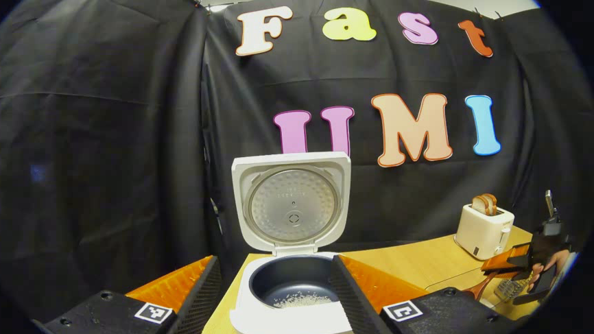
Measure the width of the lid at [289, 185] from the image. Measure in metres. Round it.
Approximately 0.23 metres
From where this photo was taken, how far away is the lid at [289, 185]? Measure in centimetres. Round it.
Approximately 42 centimetres
